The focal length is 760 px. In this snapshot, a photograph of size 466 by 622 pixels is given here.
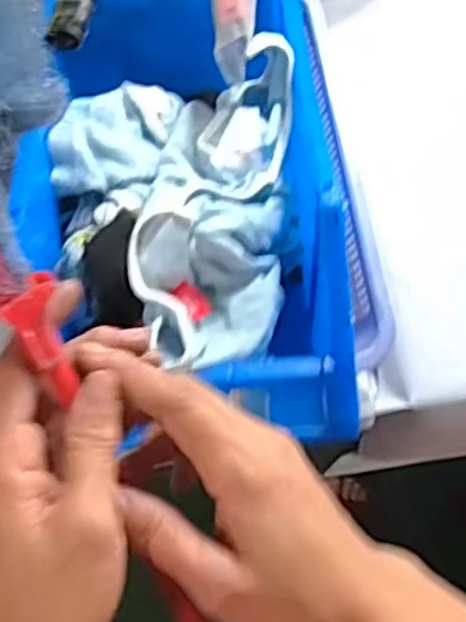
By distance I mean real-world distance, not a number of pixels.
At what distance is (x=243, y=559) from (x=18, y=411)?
97mm

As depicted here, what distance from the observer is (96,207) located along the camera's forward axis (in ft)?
1.76

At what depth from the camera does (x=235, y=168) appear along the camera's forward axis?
1.665ft

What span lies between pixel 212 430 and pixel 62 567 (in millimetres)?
71

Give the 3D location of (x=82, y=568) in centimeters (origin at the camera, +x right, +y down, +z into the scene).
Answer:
(-5.2, 8.7, 26.4)

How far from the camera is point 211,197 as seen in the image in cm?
49.4

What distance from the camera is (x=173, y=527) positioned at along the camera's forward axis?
0.29 metres

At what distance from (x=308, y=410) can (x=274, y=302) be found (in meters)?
0.07

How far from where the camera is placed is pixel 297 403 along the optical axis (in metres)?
0.47

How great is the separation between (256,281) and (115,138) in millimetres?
148

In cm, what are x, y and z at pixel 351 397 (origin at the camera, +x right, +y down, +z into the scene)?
(7.0, 5.0, 46.8)

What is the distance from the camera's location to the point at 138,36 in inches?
22.95

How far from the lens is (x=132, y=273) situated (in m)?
0.49

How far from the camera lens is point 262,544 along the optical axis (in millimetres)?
282

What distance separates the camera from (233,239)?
1.578 ft

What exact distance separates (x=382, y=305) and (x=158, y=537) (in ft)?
1.06

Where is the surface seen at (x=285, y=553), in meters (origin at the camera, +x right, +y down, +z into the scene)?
(0.018, 0.085, 0.283)
